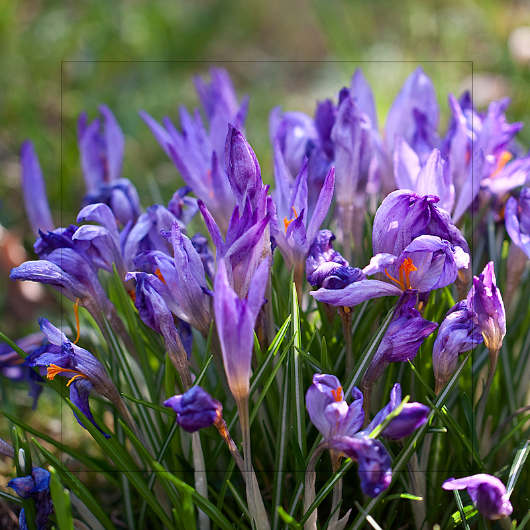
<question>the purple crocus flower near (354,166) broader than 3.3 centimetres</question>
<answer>No.</answer>
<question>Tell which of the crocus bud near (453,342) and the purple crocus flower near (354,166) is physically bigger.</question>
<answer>The purple crocus flower.</answer>
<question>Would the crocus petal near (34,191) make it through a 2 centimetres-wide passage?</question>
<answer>Yes.</answer>
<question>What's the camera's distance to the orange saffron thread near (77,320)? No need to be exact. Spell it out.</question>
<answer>Twenty-three centimetres.</answer>
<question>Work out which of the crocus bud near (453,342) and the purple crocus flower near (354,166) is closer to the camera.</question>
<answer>The crocus bud.</answer>
